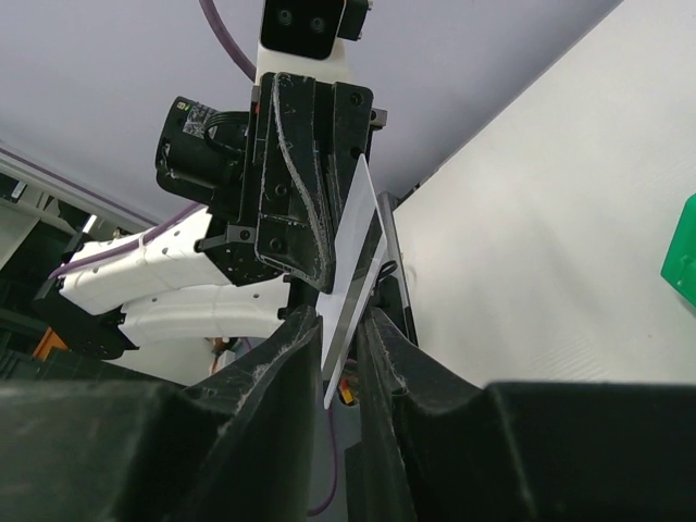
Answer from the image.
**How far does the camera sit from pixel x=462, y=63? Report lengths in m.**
About 0.565 meters.

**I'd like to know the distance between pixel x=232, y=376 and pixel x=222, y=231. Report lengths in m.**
About 0.277 meters.

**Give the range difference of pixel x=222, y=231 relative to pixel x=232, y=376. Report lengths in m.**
About 0.261 meters.

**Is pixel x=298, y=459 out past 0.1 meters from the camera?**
No.

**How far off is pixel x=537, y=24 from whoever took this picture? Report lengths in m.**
About 0.533 meters.

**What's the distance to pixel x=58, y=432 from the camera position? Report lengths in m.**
About 0.030 meters.

